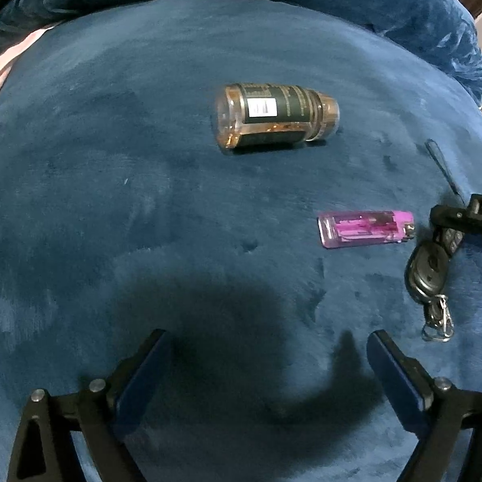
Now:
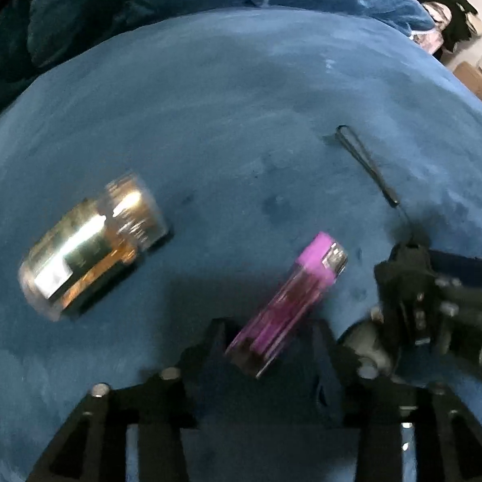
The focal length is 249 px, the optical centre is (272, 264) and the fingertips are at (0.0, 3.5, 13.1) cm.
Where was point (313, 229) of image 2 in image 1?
[408, 183]
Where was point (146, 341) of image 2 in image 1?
[297, 191]
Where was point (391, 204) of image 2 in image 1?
[454, 192]
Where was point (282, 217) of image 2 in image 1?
[392, 168]
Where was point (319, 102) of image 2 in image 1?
[413, 121]
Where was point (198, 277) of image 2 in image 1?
[341, 172]
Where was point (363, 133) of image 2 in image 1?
[441, 151]
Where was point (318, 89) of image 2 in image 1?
[413, 114]
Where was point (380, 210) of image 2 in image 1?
[445, 192]
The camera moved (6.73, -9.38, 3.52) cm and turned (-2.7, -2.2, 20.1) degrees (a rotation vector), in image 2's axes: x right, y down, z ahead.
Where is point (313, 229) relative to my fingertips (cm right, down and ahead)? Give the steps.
Same point in image 1: (408, 183)
Lens distortion: too large to triangulate
Estimated depth ~ 13.8 cm
Right of the camera = (x - centre x) * depth / focal length = (313 - 272) * 13.8 / 249 = 2.3 cm
Down from the camera = (y - centre y) * depth / focal length = (229 - 264) * 13.8 / 249 = -1.9 cm
From the fingertips = (right, down, depth) - fingertips = (2.3, -1.9, 13.8) - (0.0, 3.5, 13.1) = (2.3, -5.4, 0.7) cm
Between the fingers? no
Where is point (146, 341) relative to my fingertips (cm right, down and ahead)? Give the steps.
Same point in image 1: (297, 191)
Lens distortion: too large to triangulate
Estimated depth ~ 11.1 cm
Right of the camera ~ -6.4 cm
Down from the camera ~ 3.9 cm
From the fingertips = (right, down, depth) - fingertips = (-6.4, 3.9, 11.1) - (0.0, 3.5, 13.1) = (-6.4, 0.4, -2.0) cm
Between the fingers? no
